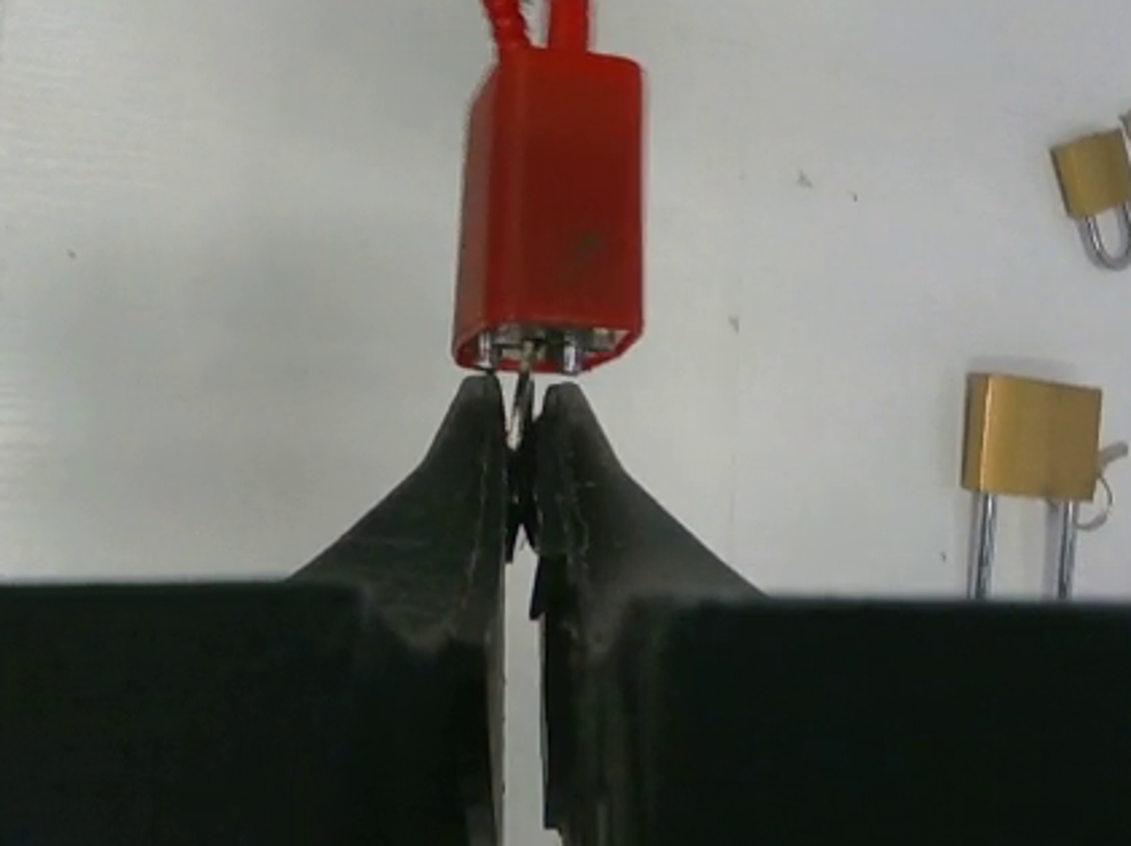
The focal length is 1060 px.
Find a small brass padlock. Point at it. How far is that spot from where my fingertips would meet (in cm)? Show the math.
Where the fingertips would meet: pixel (528, 409), depth ≈ 14.9 cm
Small brass padlock: pixel (1094, 170), depth ≈ 43.5 cm
Forward = object depth - fingertip depth = 43.5 - 14.9 = 28.6 cm
Right of the fingertips ≈ 23.4 cm
Down from the fingertips ≈ -6.3 cm
Total distance = sqrt(forward^2 + right^2 + down^2) = sqrt(28.6^2 + 23.4^2 + (-6.3)^2) = 37.5 cm
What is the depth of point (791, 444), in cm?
36.9
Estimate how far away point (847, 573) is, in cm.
37.4
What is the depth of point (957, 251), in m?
0.41
